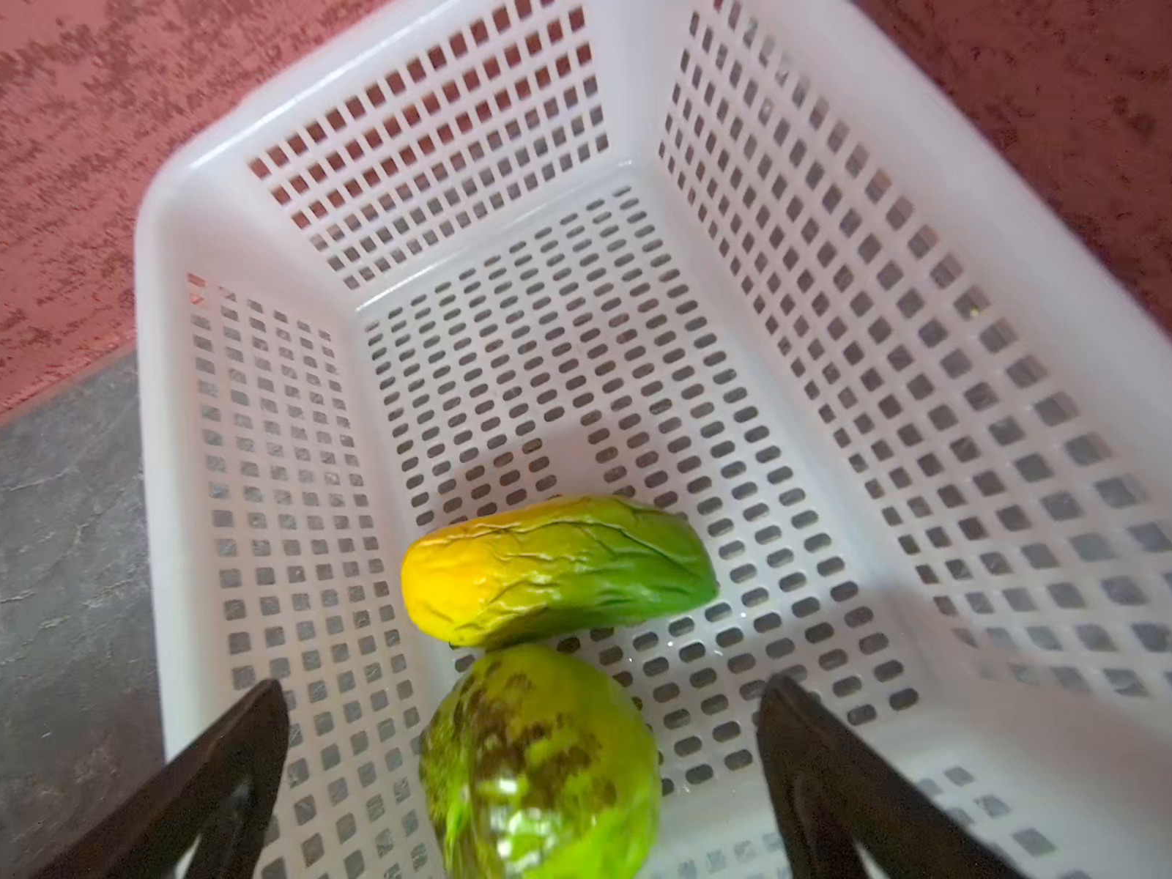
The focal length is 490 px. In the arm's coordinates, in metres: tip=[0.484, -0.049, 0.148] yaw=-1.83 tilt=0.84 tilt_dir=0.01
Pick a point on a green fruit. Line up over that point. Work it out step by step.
Green fruit: at (544, 759)
Spot straight below the gripper: (580, 675)
Error right in the image ≈ -0.008 m
Error up in the image ≈ -0.020 m
Image right, in the arm's axes = (cos(yaw), sin(yaw)) = (cos(-1.83), sin(-1.83)) = (-0.256, -0.967)
Image up, in the arm's axes = (-sin(yaw), cos(yaw)) = (0.967, -0.256)
Move = error right · image right + error up · image up = -0.008 · (-0.256, -0.967) + (-0.020) · (0.967, -0.256) = (-0.017, 0.013) m
Goal = tip + move = (0.484, -0.049) + (-0.017, 0.013) = (0.467, -0.036) m
Length of the move = √((-0.017)² + 0.013²) = 0.021 m
Lined up already (within 0.02 m)? 0.021 ≥ 0.02, so no
